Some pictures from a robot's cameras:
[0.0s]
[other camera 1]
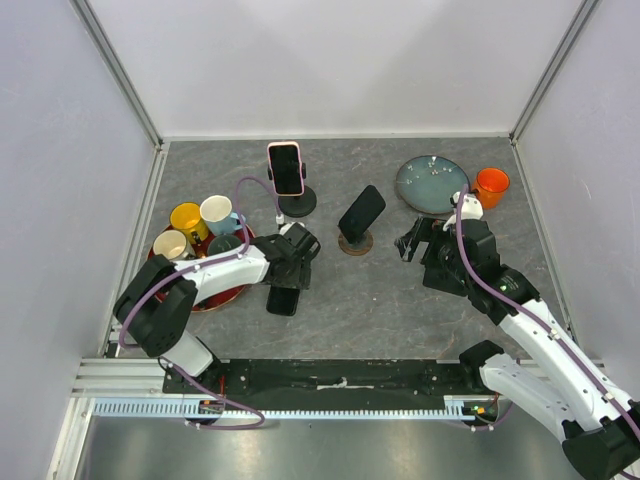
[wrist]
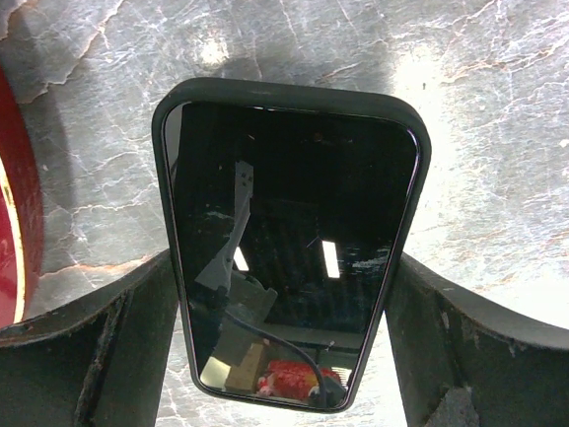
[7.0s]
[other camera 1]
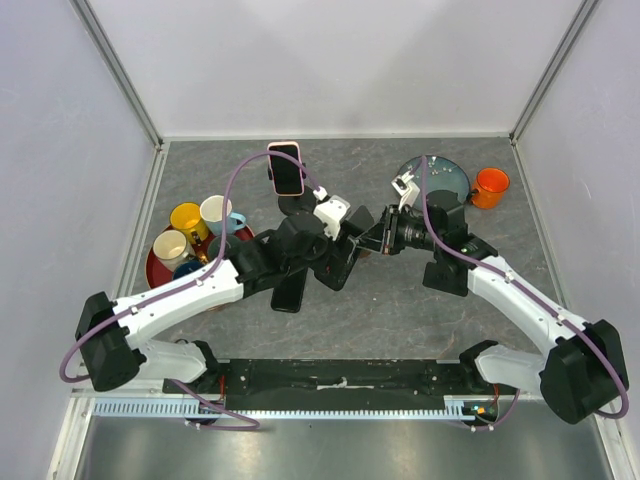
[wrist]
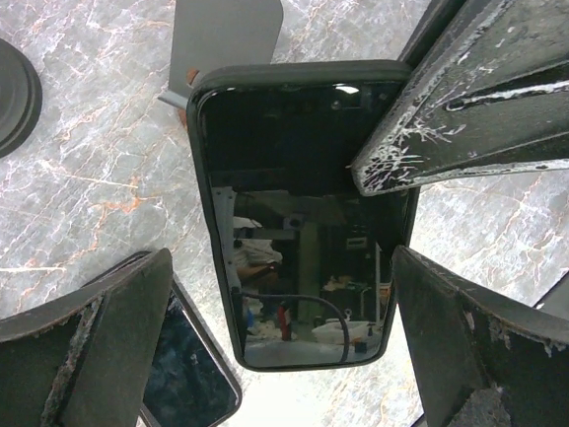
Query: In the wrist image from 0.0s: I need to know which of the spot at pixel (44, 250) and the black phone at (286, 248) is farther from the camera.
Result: The spot at pixel (44, 250) is deeper.
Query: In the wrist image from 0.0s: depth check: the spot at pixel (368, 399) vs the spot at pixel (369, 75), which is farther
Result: The more distant is the spot at pixel (368, 399).
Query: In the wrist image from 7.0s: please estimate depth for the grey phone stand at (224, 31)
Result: Its depth is about 23.9 centimeters.
